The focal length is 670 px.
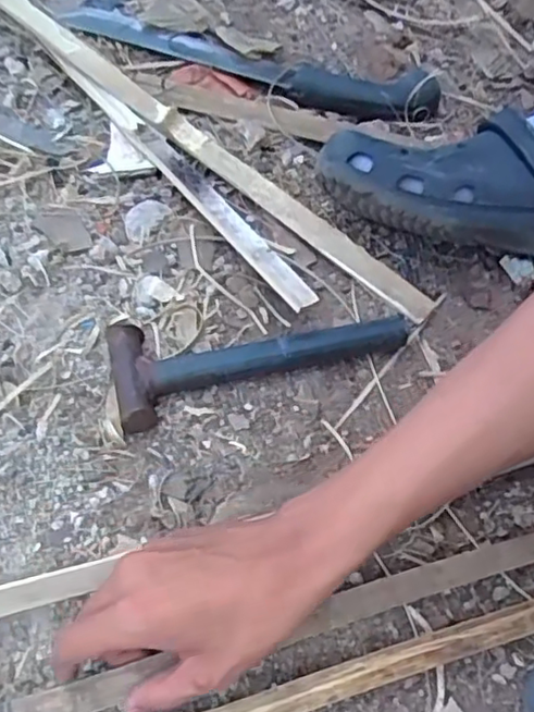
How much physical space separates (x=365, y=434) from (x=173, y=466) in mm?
149

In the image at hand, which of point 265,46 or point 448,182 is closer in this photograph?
point 448,182

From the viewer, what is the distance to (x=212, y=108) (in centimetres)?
64.4

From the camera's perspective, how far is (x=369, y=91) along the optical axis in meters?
0.65

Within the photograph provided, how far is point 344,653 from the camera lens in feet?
1.45

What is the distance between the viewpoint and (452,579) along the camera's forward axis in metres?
0.45

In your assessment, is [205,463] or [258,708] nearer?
[258,708]

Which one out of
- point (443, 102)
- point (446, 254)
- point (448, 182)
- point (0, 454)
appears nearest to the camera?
point (0, 454)

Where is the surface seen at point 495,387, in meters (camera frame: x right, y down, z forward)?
(0.122, 0.017, 0.358)

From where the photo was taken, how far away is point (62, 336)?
540mm

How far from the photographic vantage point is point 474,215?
523mm

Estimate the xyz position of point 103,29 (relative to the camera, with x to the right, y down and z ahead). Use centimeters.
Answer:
(-16.3, -32.3, 70.3)

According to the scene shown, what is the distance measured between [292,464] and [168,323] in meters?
0.15

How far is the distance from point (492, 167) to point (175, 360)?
283 mm

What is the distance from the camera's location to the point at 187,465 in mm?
493

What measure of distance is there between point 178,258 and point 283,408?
0.16m

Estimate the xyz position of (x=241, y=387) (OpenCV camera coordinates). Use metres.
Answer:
(-0.020, 0.026, 0.528)

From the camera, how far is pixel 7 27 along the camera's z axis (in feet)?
2.24

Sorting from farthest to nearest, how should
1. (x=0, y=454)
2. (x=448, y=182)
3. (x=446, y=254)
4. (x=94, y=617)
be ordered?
(x=446, y=254) → (x=448, y=182) → (x=0, y=454) → (x=94, y=617)

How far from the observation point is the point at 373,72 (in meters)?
0.72

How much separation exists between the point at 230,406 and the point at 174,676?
0.688 feet

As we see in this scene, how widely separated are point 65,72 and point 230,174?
0.20m
